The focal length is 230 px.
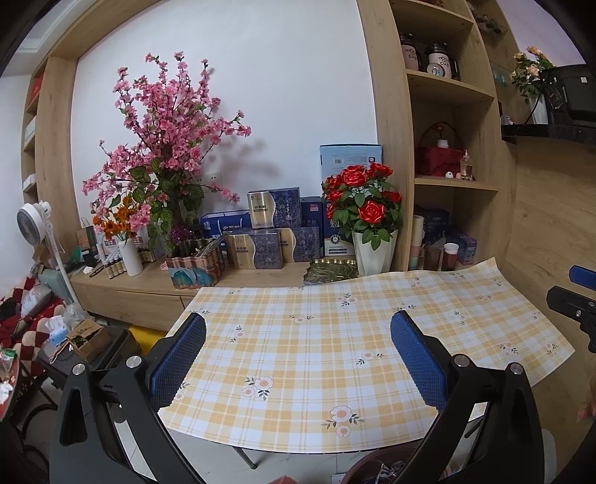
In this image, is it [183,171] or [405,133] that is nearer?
[405,133]

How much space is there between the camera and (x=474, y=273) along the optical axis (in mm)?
720

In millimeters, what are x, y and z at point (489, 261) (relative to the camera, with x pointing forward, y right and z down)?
(711, 812, 59)

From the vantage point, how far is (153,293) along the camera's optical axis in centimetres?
88.5

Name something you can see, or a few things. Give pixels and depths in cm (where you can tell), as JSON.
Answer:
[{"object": "fan", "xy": [31, 223]}, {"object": "green tray", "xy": [331, 271], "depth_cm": 91.7}, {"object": "wooden sideboard", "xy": [148, 286], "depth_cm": 91.2}]

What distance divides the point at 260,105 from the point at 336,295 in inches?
35.56

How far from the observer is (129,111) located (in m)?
0.58

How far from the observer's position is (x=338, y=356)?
0.48 m

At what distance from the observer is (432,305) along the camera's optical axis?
595 mm

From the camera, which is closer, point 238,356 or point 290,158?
point 238,356

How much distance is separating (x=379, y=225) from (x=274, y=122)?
67.9 centimetres

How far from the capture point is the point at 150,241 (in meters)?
1.04

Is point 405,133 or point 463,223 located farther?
point 463,223

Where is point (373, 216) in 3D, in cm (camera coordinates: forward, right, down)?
(65.5, 23.1, -9.1)

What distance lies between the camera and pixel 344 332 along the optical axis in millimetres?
553

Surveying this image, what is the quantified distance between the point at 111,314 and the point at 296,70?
5.493 ft

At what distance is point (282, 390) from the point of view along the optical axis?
1.312ft

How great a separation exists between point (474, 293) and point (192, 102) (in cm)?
145.2
